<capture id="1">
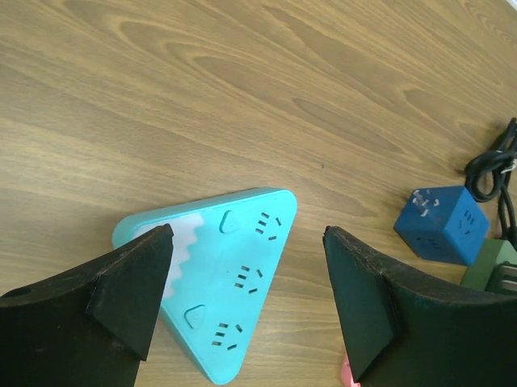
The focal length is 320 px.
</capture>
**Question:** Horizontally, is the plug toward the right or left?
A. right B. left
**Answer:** A.

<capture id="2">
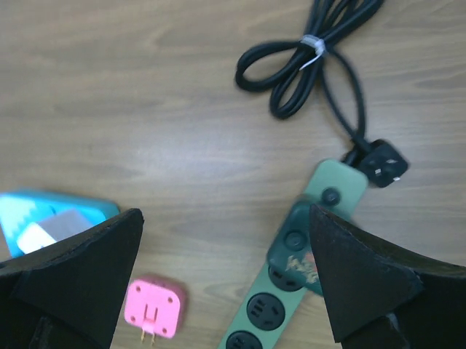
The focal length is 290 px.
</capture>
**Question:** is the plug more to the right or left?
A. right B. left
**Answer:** A.

